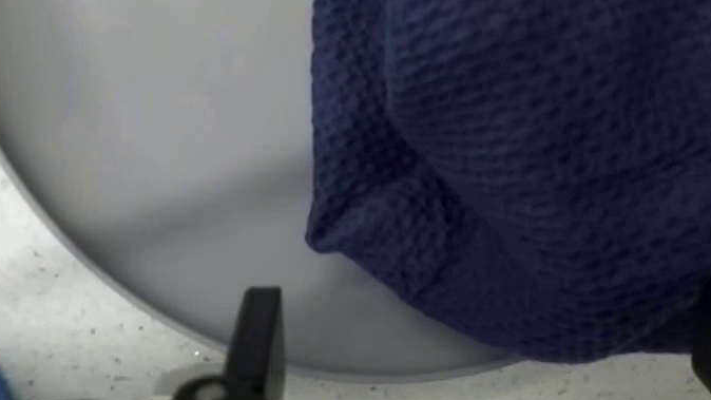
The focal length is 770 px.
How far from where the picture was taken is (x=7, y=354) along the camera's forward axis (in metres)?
0.248

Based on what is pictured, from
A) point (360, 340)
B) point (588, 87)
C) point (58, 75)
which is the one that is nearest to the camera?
point (588, 87)

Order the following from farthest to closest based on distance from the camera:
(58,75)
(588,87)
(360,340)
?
(360,340)
(58,75)
(588,87)

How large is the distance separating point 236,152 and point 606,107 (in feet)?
0.416

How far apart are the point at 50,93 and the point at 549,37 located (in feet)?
0.486

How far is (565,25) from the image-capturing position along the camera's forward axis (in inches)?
5.40

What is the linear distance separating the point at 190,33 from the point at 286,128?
0.040 m

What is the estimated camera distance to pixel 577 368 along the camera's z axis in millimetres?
282

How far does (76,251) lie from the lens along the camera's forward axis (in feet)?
0.738

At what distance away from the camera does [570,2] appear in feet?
0.447

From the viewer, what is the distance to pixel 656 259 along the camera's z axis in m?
0.152

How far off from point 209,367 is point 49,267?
61mm

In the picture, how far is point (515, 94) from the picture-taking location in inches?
5.60

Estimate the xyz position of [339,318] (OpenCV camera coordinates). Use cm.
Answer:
(-0.5, 3.9, 25.3)

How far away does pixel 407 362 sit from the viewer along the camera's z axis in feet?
0.842

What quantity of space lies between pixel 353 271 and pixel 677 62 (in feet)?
0.444

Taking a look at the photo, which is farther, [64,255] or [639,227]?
[64,255]

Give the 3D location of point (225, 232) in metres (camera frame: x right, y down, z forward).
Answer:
(-0.041, 0.010, 0.243)

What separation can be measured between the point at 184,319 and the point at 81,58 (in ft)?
0.273

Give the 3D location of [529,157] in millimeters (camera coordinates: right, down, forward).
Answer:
(33, -8, 147)

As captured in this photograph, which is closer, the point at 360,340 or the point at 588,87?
the point at 588,87

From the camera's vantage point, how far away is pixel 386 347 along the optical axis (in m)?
0.256
